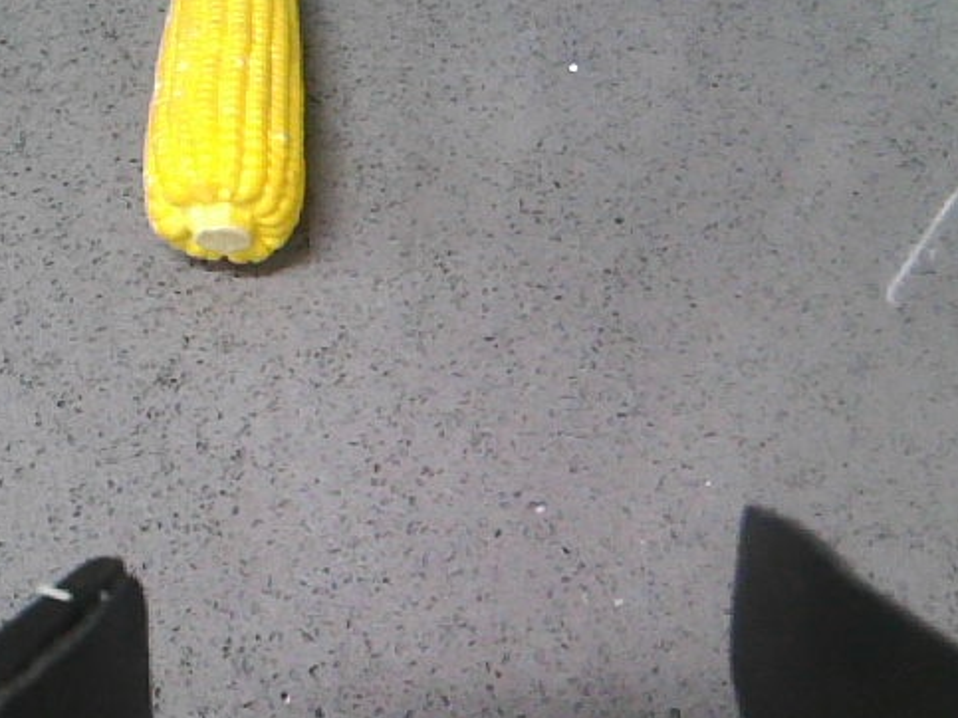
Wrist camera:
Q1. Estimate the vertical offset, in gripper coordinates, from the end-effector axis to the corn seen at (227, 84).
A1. 4.1 centimetres up

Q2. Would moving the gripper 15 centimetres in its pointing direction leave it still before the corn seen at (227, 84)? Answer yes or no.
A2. yes

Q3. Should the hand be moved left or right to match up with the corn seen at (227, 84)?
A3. left

